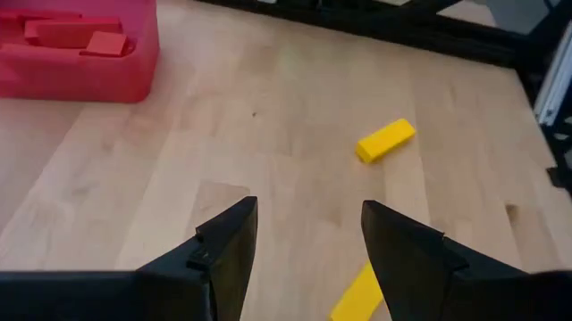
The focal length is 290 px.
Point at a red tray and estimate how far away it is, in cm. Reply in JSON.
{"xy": [52, 76], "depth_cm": 27.1}
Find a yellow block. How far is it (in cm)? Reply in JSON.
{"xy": [398, 132], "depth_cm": 32.9}
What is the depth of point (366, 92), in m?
0.37
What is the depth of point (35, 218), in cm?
24.1
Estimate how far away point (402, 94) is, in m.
0.38
